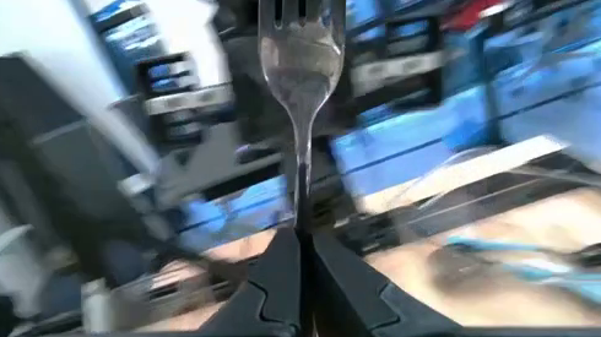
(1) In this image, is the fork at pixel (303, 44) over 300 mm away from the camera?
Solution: No.
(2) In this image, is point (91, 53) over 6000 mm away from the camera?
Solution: No.
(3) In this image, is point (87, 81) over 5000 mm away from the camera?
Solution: No.
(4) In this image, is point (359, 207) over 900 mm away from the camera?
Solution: No.
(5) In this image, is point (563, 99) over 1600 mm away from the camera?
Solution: Yes.
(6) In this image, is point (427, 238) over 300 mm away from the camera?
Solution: Yes.
